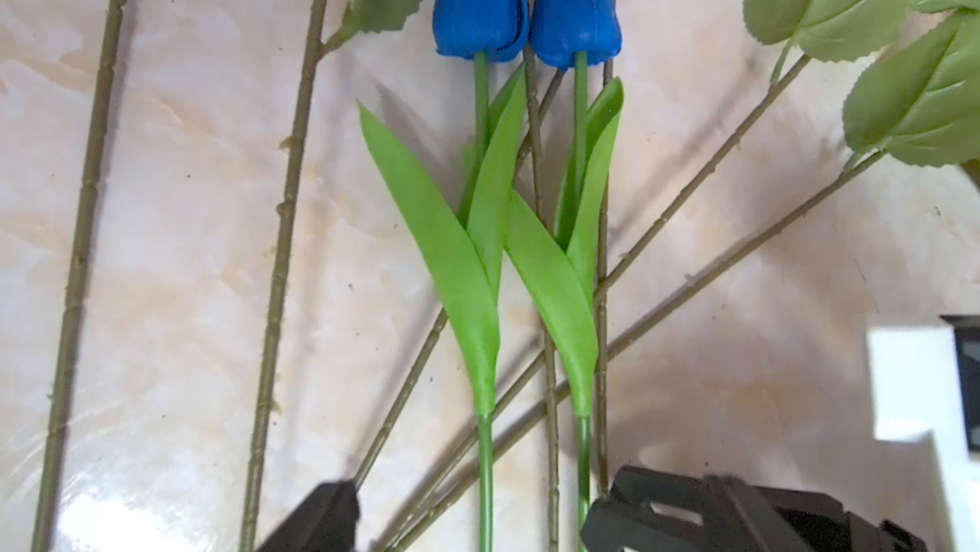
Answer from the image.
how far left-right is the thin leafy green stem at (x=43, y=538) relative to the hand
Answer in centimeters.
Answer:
14.6 centimeters to the left.
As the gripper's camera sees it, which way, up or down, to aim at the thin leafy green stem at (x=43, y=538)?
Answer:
Down.
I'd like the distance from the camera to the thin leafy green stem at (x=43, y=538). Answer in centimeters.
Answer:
Roughly 15.8 centimeters.
